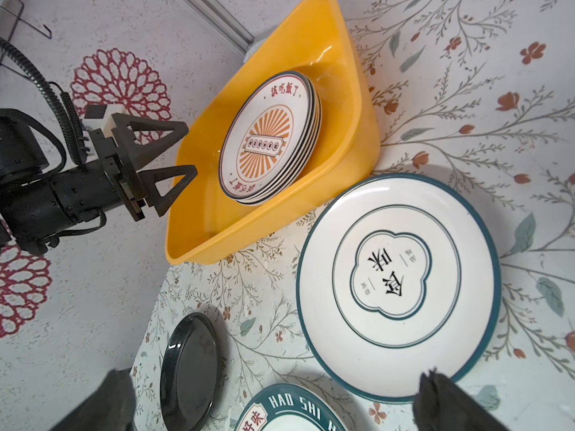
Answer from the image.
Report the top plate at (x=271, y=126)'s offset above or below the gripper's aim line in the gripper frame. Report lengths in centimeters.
About 1.2 centimetres up.

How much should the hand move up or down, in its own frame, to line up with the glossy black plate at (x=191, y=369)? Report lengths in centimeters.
The up/down offset of the glossy black plate at (x=191, y=369) from the tool axis, in the gripper's own frame, is 28.4 centimetres down.

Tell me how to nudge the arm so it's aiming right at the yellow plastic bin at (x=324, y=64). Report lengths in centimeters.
6.4 centimetres to the right and 8.5 centimetres up should do it.

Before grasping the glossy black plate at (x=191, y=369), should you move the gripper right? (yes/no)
No

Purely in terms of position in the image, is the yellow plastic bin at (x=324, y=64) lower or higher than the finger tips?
In the image, the yellow plastic bin at (x=324, y=64) appears higher than the finger tips.

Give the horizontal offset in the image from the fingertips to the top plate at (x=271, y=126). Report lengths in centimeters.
Maybe 1.0 centimetres to the left.

